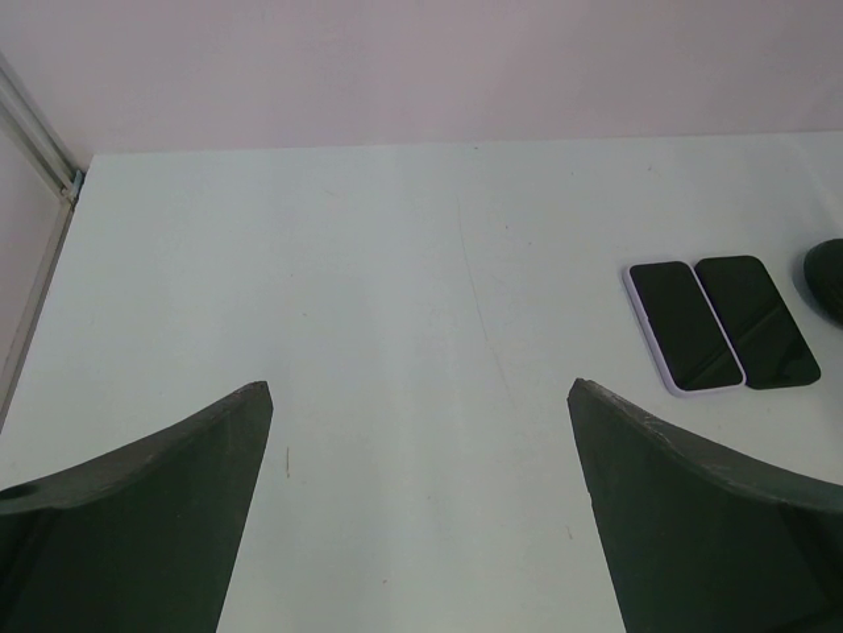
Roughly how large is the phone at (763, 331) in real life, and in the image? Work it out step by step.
Real size ≈ 14.9 cm
Edge pixels: (729, 257), (788, 385)
Size in the image = √((788 - 729)² + (385 - 257)²) = 141 px
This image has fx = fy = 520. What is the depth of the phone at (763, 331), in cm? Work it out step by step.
Distance = focal length · real size / size in the image = 520 · 14.9 / 141 = 55.0 cm
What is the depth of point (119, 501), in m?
0.076
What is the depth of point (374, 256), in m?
0.552
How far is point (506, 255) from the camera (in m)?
0.560
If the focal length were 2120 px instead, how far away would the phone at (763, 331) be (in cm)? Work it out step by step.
Distance = focal length · real size / size in the image = 2120 · 14.9 / 141 = 224.0 cm
